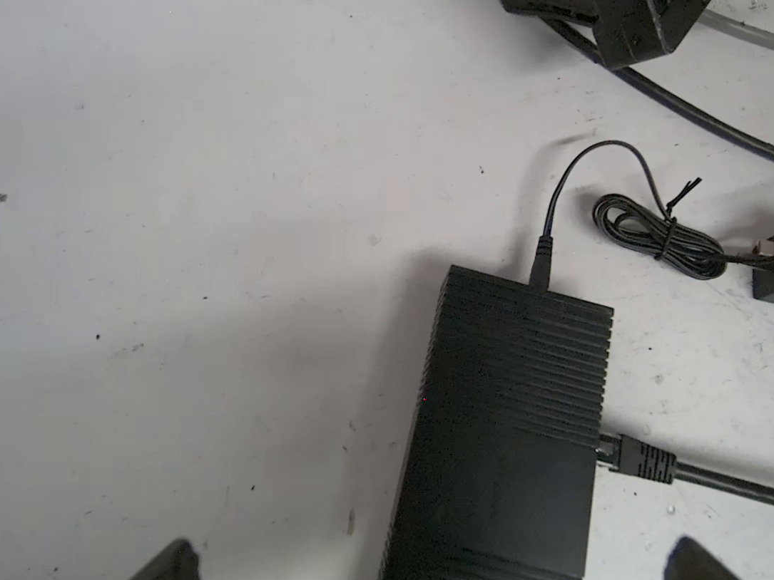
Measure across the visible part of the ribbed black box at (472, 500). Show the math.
Actual size ≈ 6.5 cm
Edges: (400, 493), (589, 513)
Size in pixels = √((589 - 400)² + (513 - 493)²) = 190 px
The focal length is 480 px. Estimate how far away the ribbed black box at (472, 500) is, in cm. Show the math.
Depth = focal length × actual size / size in pixels = 480 × 6.5 / 190 = 16.4 cm
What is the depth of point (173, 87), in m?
0.226
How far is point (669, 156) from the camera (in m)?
0.240
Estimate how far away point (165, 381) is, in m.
0.188
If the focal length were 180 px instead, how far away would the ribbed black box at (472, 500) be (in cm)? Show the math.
Depth = focal length × actual size / size in pixels = 180 × 6.5 / 190 = 6.2 cm
